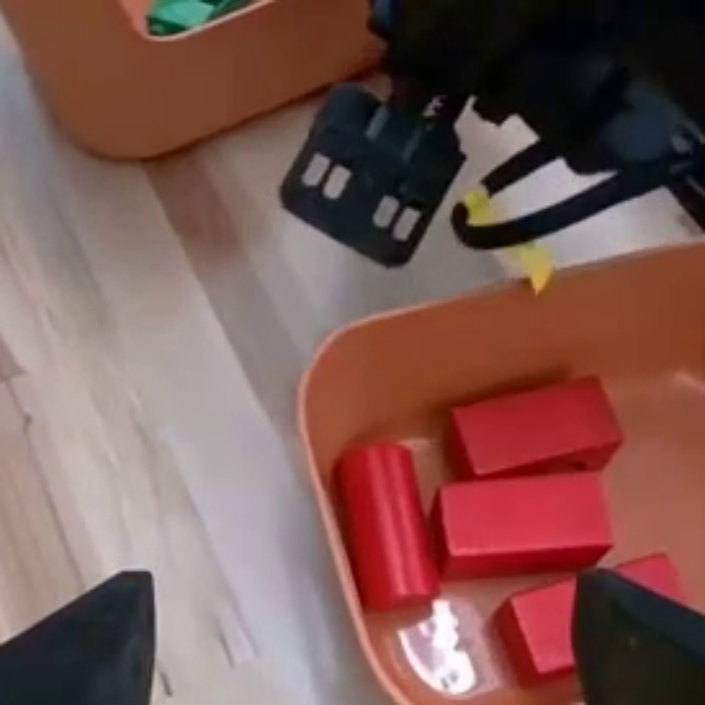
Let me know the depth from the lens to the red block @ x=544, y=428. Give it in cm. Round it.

32 centimeters

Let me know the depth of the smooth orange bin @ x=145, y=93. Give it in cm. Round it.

38 centimeters

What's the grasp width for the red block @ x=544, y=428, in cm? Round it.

3 centimeters

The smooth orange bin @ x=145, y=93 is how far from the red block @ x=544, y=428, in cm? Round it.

23 centimeters

